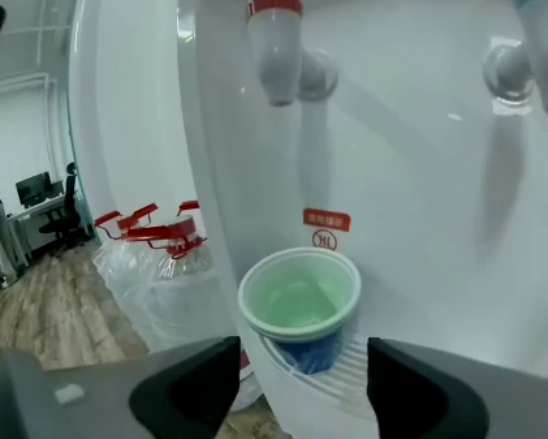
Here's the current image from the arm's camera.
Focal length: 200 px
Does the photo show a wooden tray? no
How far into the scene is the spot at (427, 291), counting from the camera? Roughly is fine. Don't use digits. ten centimetres
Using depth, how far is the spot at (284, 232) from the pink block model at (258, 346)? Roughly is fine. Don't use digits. not in the image
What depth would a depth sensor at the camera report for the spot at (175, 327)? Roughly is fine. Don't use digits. thirty-three centimetres
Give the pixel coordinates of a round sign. (326, 242)
